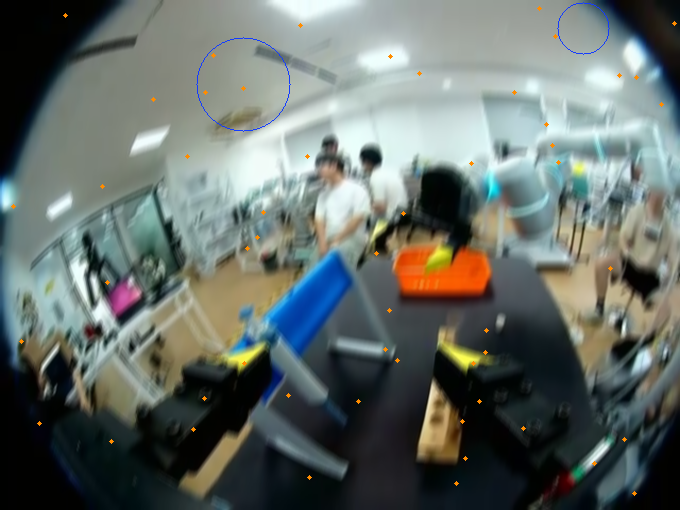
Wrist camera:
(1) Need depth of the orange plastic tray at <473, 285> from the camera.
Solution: 1.9 ft.
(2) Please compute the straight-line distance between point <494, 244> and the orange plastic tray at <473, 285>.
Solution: Roughly 7.4 ft.
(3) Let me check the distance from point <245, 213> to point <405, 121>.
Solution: It's about 13.8 ft.
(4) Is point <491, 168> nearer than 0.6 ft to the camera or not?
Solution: No.
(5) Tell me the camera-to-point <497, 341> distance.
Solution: I'd estimate 1.4 ft.
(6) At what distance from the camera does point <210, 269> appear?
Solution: I'd estimate 11.9 ft.
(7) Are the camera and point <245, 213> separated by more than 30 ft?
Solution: No.
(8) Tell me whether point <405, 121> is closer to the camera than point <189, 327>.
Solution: No.
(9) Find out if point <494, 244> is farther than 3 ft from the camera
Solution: Yes.
